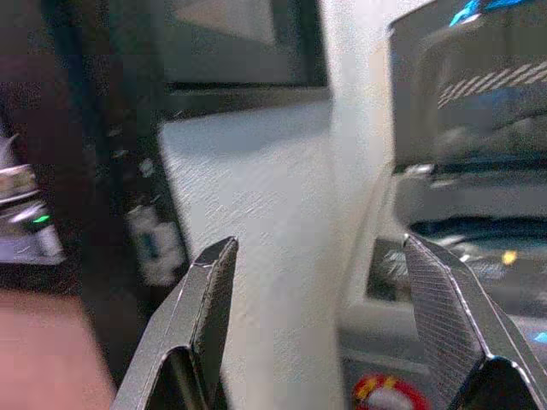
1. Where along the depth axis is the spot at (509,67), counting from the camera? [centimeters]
approx. 54.6 centimeters
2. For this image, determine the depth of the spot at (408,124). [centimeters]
approx. 62.0 centimeters
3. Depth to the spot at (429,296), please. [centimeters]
approx. 9.0 centimeters
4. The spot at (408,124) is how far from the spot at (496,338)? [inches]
approx. 24.0 inches
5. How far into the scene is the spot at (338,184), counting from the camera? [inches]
approx. 31.4 inches
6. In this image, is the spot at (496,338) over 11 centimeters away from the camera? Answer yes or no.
no
